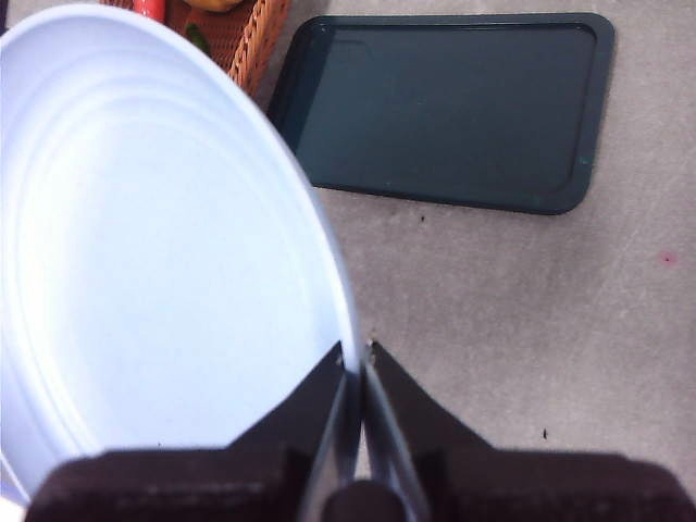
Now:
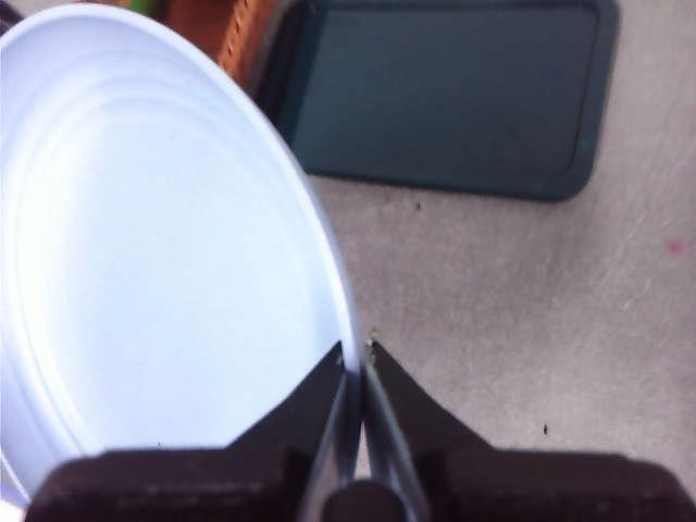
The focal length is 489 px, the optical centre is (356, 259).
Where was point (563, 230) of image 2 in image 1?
[562, 241]
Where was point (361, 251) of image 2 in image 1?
[367, 261]
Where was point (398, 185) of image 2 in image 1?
[403, 197]
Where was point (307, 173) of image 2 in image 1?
[314, 186]
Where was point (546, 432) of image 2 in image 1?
[545, 436]
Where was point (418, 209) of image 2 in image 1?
[422, 221]
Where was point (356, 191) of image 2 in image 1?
[362, 203]
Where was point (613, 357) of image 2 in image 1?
[610, 364]
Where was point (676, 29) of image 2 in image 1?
[670, 51]
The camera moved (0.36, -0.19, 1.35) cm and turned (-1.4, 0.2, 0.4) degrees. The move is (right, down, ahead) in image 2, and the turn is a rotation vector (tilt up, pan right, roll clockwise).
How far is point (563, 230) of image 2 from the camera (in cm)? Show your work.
Same point in image 1: (562, 241)
Lens distortion: small
Without the rotation = (562, 241) rotated by (1.4, -0.2, -0.4) degrees = (560, 228)
Disparity in x = 560 - 563 = -3 px, too small to triangulate
Depth: about 31.9 cm
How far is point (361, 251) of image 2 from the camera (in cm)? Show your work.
Same point in image 1: (367, 261)
Lens distortion: small
Without the rotation = (367, 261) rotated by (1.4, -0.2, -0.4) degrees = (365, 249)
Disparity in x = 365 - 361 = 4 px, too small to triangulate
Depth: about 35.8 cm
